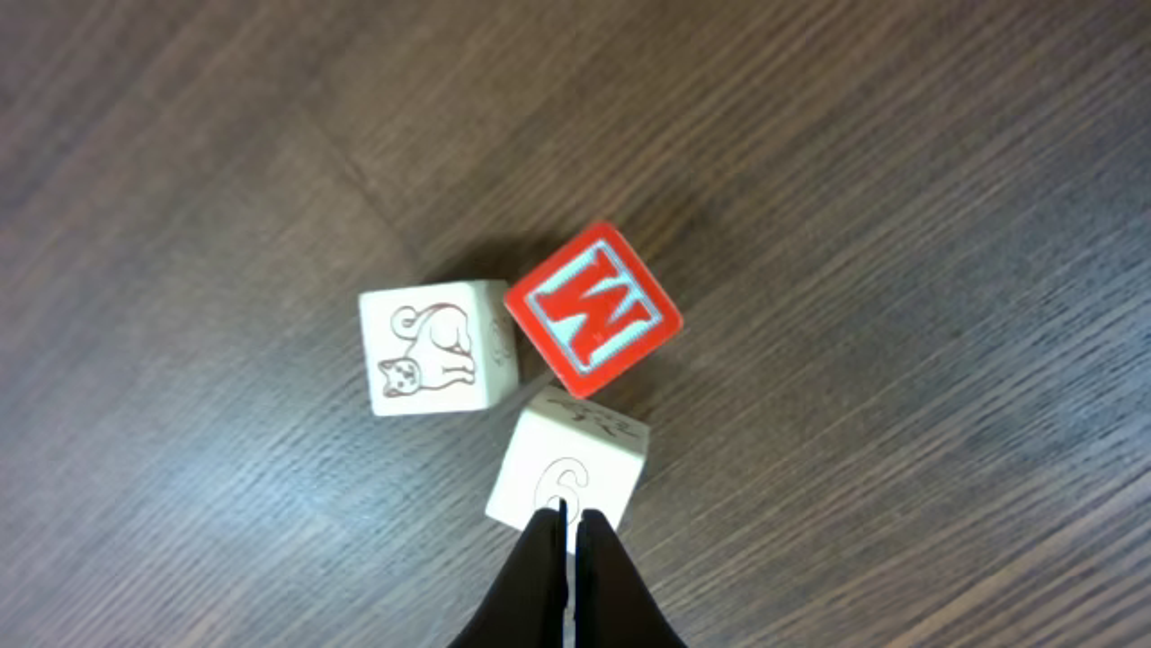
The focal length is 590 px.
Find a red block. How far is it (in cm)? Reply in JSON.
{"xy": [597, 315], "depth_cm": 13.1}
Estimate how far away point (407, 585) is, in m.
0.18
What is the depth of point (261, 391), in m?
0.18
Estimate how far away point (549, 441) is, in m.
0.13
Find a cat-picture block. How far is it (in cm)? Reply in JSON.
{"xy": [437, 326], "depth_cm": 13.7}
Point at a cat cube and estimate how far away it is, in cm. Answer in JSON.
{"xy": [578, 449], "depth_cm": 13.3}
